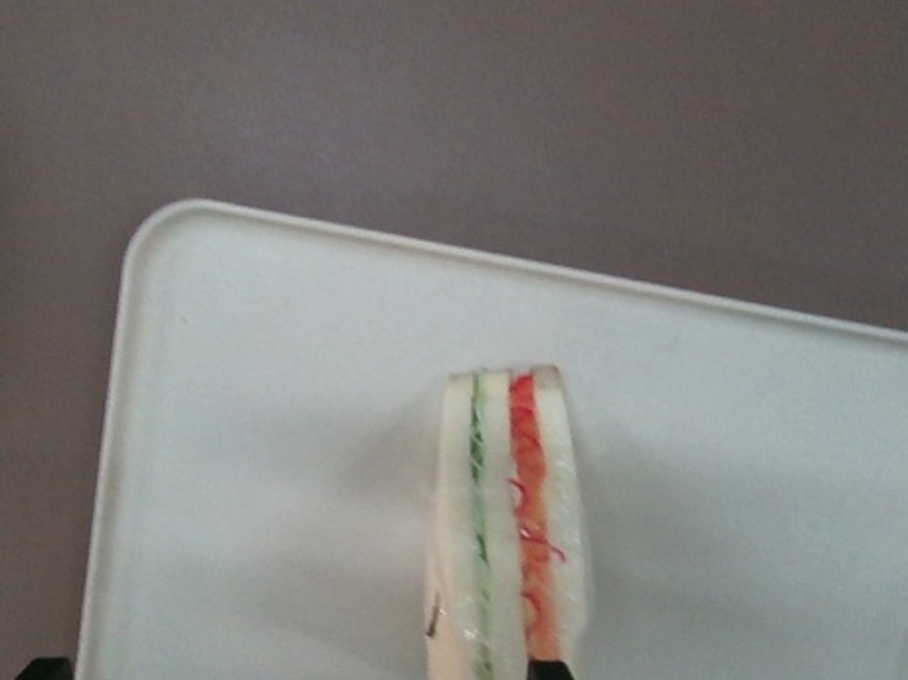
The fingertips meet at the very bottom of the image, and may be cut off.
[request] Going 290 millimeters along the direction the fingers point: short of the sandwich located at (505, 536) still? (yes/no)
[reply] No
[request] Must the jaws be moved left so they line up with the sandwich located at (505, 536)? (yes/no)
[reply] No
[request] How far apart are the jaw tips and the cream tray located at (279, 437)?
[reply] Approx. 185 millimeters
